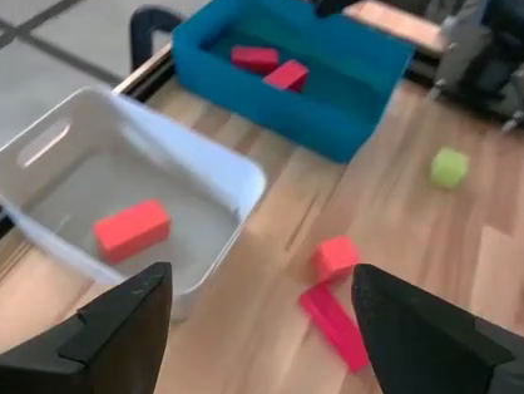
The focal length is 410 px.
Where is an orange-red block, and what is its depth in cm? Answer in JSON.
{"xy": [134, 228], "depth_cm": 34.8}
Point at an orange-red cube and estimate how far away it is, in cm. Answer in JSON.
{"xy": [335, 259], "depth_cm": 35.9}
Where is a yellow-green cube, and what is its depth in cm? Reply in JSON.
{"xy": [449, 165], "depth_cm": 45.0}
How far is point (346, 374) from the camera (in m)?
0.331
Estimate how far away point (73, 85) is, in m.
1.720
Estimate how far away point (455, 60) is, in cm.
57.4
